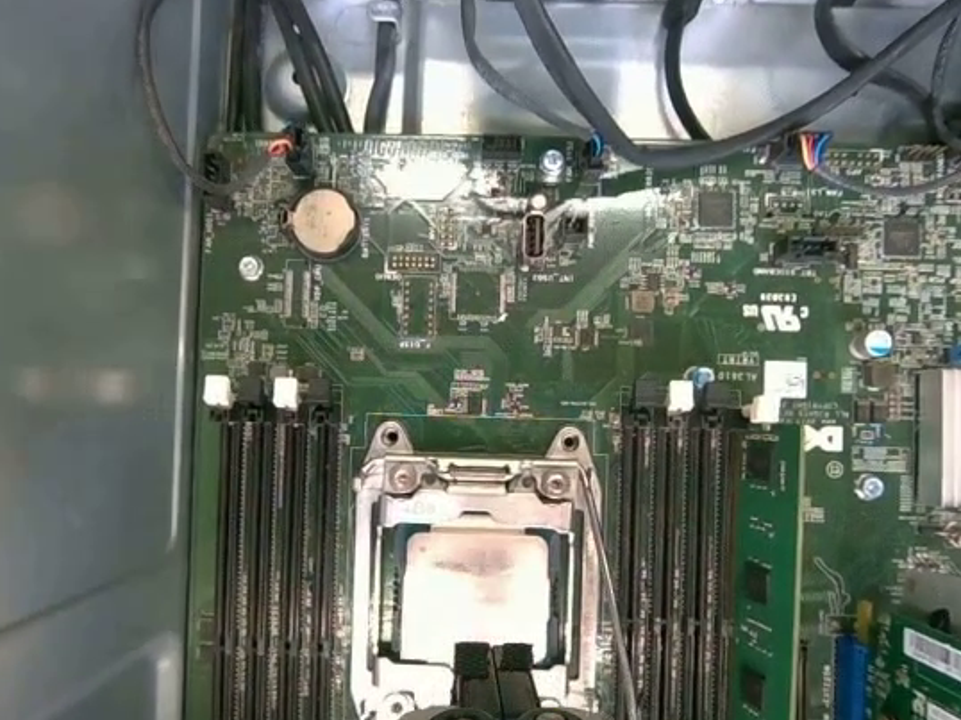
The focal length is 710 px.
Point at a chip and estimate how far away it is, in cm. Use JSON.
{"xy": [713, 204], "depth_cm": 22.1}
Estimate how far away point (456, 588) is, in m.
0.212
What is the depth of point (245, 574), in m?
0.220
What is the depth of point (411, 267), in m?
0.223
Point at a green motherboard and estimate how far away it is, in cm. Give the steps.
Position in the image: (729, 340)
Opposite edges: (195, 457), (950, 485)
Apparent span = √((950 − 195)² + (485 − 457)²) = 756 px
Physical span ≈ 22.9 cm
Distance from the camera = focal length × physical span ÷ apparent span = 710 × 22.9 ÷ 756 = 21.5 cm
